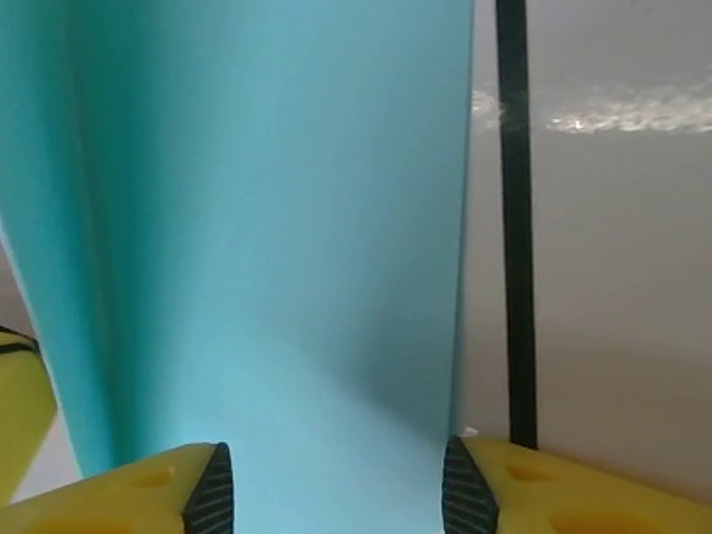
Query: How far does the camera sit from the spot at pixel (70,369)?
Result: 14.5 cm
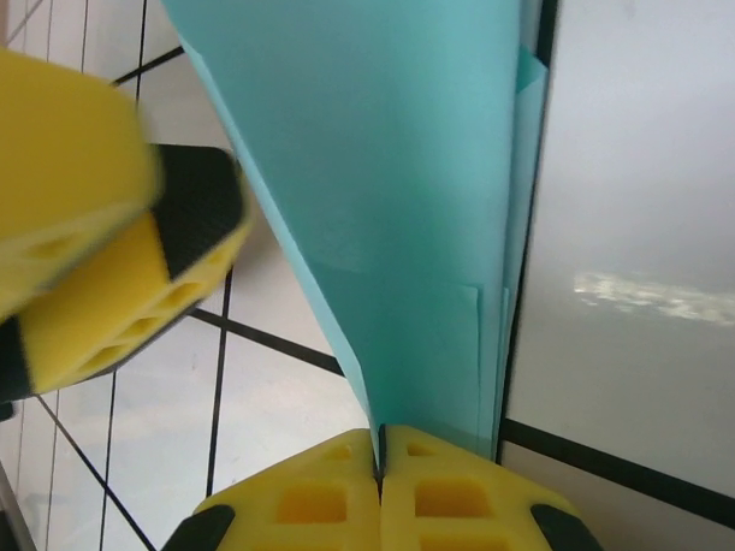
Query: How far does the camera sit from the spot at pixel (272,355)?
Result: 13.6 cm
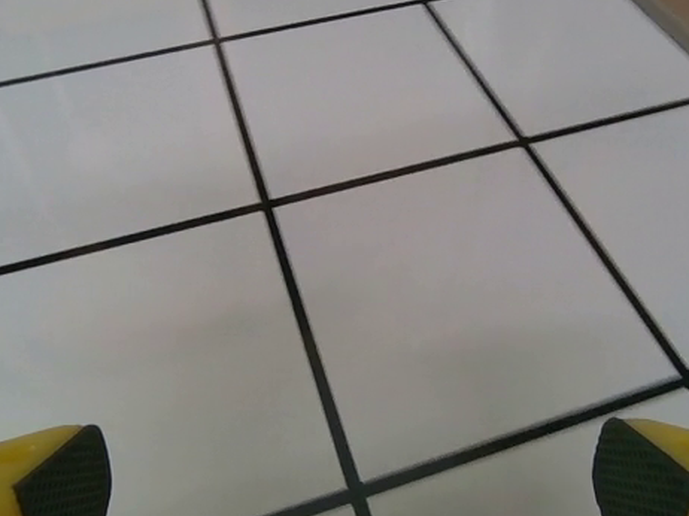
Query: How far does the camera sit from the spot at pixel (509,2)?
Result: 28.0 cm
